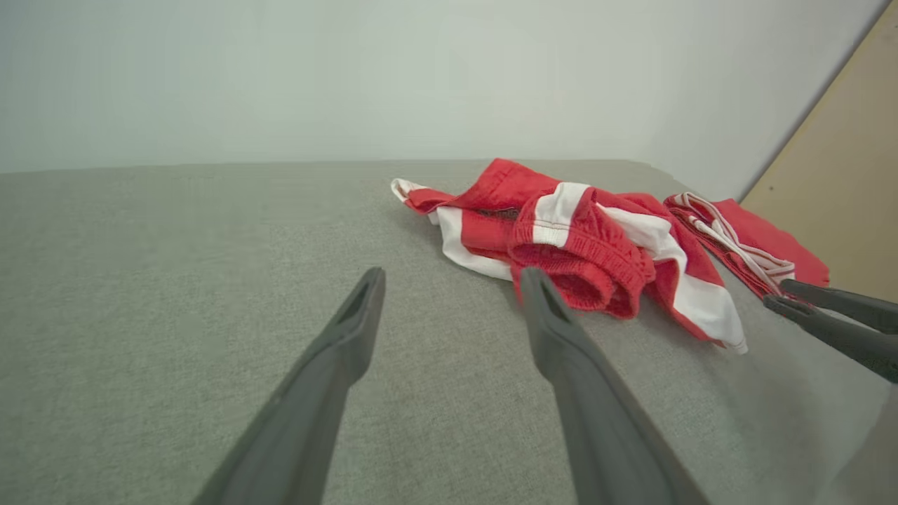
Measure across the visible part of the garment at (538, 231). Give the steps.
True size ≈ 26.7 cm
Edge pixels: (393, 192), (721, 281)
Size in the image = sqrt((721 - 393)^2 + (281 - 192)^2) = 340 px
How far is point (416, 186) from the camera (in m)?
0.30
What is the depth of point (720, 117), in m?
0.87
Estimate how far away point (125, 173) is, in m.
0.31
